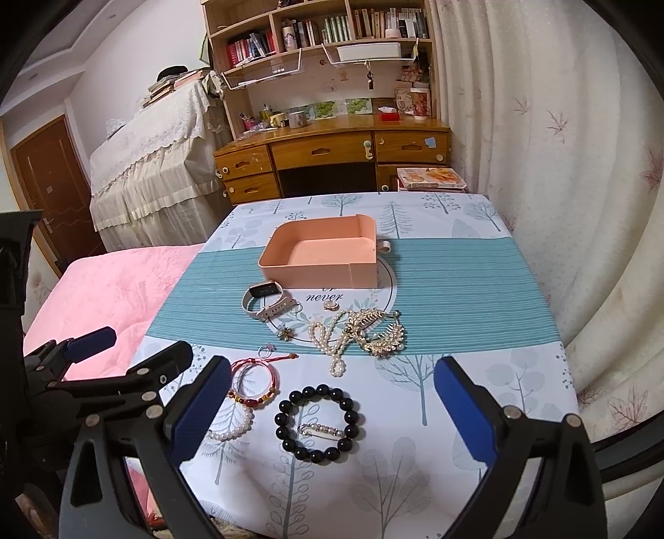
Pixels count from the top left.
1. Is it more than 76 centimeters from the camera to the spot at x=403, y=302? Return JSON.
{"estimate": false}
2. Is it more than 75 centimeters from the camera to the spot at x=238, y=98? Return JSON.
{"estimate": true}
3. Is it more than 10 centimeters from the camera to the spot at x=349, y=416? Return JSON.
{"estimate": true}
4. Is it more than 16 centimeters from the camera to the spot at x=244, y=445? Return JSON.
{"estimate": true}
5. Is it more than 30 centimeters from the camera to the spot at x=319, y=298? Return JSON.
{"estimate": true}
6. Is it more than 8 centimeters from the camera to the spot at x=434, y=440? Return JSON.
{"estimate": true}
